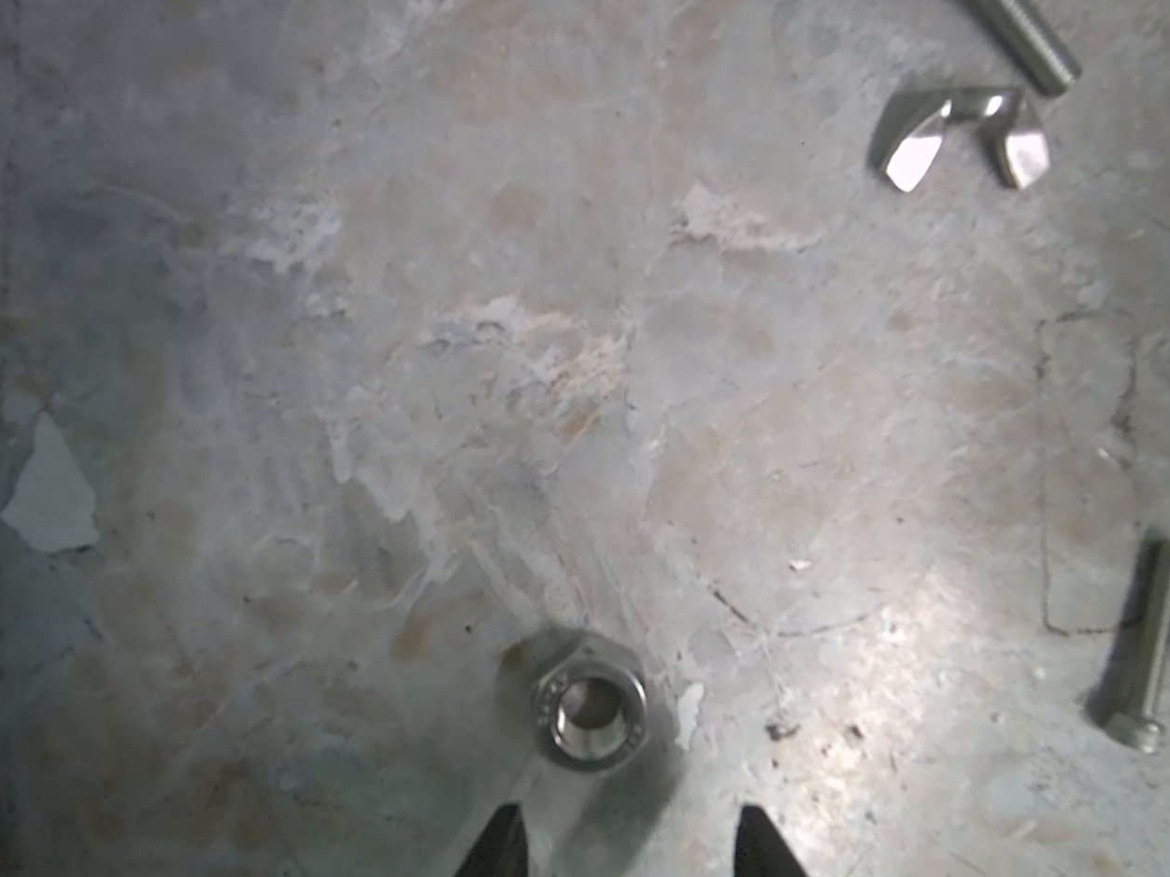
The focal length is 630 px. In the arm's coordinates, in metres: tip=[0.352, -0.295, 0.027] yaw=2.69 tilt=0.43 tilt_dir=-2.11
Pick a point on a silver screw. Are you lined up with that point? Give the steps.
Silver screw: at (1019, 25)
Going straight down, the gripper lands at: (631, 762)
Gap right in the image ≈ 0.066 m
Gap up in the image ≈ 0.119 m
Image right, in the arm's axes = (cos(yaw), sin(yaw)) = (cos(2.69), sin(2.69)) = (-0.900, 0.436)
Image up, in the arm's axes = (-sin(yaw), cos(yaw)) = (-0.436, -0.900)
Move = gap right × image right + gap up × image up = 0.066 × (-0.900, 0.436) + 0.119 × (-0.436, -0.900) = (-0.111, -0.078) m
New position = tip + move = (0.352, -0.295) + (-0.111, -0.078) = (0.241, -0.373) m
Distance to move = √((-0.111)² + (-0.078)²) = 0.136 m
Lined up (within 0.02 m)? 0.136 ≥ 0.02, so no
